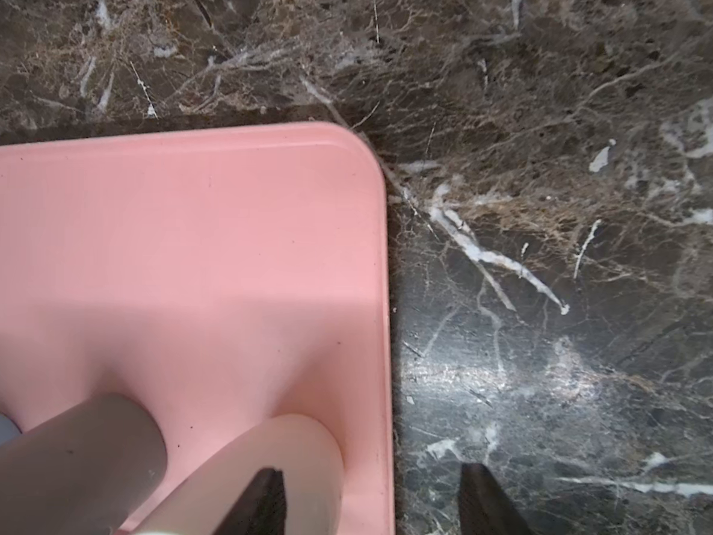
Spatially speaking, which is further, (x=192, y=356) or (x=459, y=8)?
(x=192, y=356)

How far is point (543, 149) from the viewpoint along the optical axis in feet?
0.603

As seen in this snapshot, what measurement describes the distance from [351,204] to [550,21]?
4.73 inches

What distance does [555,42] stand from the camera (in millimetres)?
174

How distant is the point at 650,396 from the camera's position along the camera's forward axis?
0.190m

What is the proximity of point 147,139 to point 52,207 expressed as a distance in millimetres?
100

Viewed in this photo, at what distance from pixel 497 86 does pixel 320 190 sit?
0.325ft

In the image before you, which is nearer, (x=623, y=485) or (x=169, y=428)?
(x=623, y=485)

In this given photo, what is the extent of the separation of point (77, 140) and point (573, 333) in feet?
0.959

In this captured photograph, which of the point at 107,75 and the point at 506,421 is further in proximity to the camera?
the point at 107,75

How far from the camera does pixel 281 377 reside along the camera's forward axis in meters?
0.247

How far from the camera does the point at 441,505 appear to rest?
235mm

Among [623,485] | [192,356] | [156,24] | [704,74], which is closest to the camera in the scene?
[704,74]

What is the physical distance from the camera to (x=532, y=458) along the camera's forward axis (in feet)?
0.699

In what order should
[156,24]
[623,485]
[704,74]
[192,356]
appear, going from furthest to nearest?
1. [192,356]
2. [156,24]
3. [623,485]
4. [704,74]

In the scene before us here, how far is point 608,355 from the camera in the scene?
7.57 inches

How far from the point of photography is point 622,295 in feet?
0.608

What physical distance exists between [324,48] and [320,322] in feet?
0.449

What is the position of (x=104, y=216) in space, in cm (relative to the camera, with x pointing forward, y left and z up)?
(26.4, 16.0, 3.0)

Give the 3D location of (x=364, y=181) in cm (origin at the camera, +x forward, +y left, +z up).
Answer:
(20.8, -0.5, 4.2)

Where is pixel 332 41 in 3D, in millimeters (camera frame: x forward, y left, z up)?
(204, 12, 107)

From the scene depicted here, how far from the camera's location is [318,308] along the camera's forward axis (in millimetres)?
231

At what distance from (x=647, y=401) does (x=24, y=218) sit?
38.9cm
